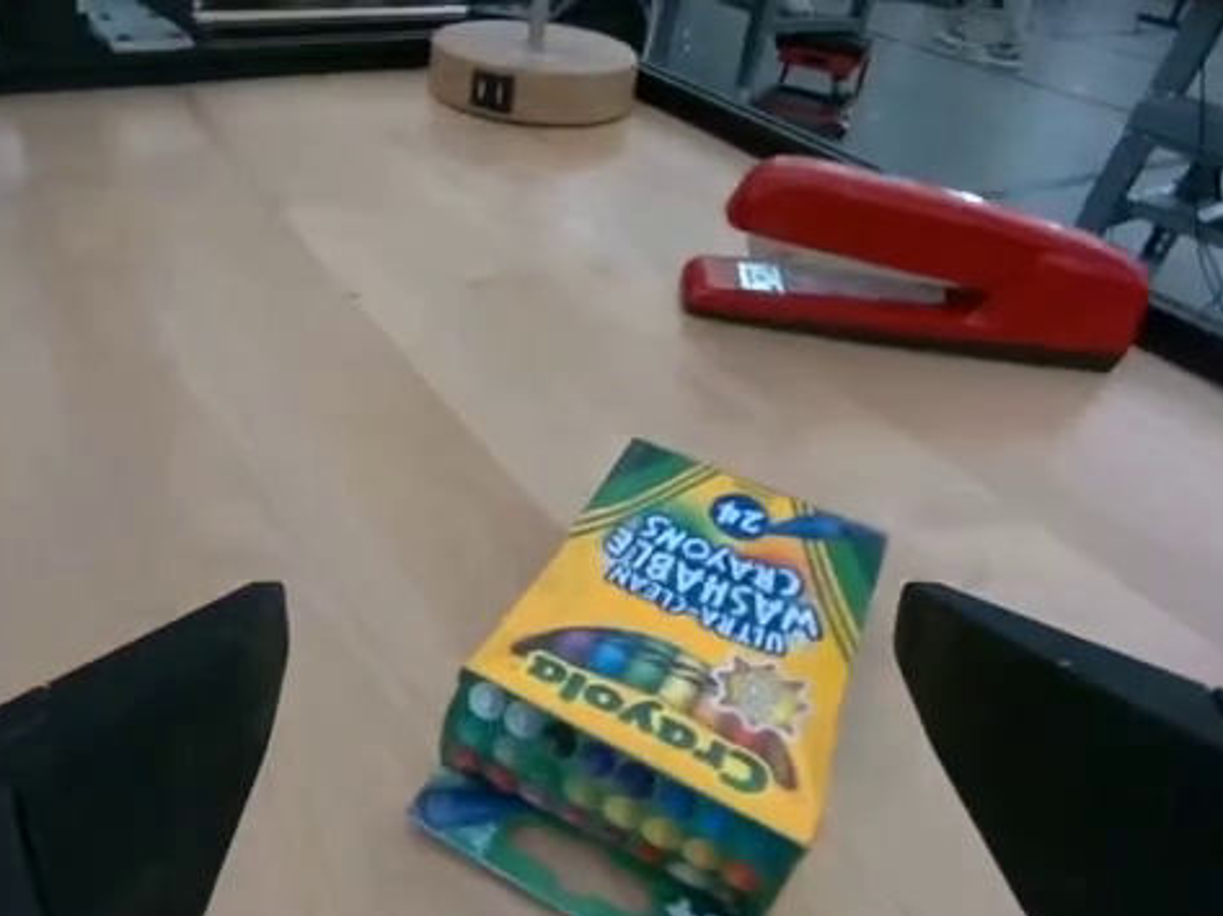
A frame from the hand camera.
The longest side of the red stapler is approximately 15.7 centimetres.
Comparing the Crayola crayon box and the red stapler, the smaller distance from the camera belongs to the Crayola crayon box.
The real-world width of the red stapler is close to 6.0 centimetres.
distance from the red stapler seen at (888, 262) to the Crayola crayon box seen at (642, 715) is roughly 24.2 centimetres
